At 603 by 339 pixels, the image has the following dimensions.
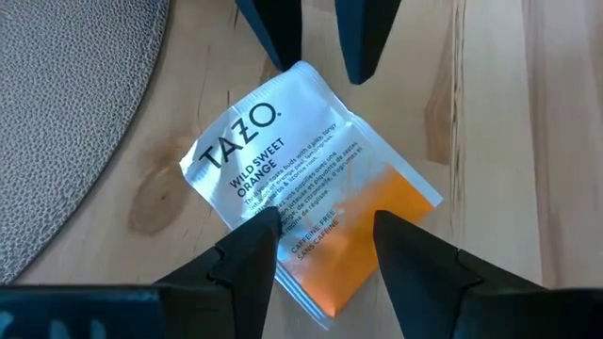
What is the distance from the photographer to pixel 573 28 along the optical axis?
15.9cm

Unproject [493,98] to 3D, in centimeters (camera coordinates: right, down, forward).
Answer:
(8.6, -3.4, 13.7)

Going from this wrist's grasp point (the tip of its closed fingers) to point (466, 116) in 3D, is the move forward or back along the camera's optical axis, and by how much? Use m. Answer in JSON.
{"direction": "forward", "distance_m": 0.022}

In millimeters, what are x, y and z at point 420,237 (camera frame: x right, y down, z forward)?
(32, 18, 83)

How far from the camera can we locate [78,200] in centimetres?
9.5

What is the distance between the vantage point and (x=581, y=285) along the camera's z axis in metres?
0.12

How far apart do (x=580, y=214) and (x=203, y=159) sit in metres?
0.16

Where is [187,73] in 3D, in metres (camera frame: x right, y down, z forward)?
(-0.043, -0.037, 0.113)

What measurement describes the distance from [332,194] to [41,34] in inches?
4.61

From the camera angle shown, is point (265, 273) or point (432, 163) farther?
point (432, 163)

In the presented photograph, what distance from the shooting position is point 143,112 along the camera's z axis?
107 mm

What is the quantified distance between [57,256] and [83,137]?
0.126ft

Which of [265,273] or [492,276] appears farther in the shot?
[265,273]

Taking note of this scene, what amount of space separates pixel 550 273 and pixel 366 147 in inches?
3.53

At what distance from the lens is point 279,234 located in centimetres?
10.3

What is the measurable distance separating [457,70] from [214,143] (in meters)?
0.11

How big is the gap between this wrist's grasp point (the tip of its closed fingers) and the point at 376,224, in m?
0.02

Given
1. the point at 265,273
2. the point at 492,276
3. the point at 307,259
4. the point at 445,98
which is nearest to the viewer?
the point at 492,276

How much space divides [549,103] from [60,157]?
202 millimetres

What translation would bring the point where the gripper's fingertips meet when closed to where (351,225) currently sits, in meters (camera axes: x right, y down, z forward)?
(0.007, 0.000, 0.001)

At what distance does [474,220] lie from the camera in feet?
0.39

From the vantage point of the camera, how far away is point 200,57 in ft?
0.38

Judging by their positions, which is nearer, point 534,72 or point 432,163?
point 432,163

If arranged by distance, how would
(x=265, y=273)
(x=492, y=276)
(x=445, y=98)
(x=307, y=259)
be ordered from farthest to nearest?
(x=445, y=98) > (x=307, y=259) > (x=265, y=273) > (x=492, y=276)

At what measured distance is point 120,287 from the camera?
0.115 feet

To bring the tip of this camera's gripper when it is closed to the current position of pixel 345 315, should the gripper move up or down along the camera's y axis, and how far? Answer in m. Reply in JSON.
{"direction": "down", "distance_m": 0.029}

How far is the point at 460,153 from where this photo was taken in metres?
0.13
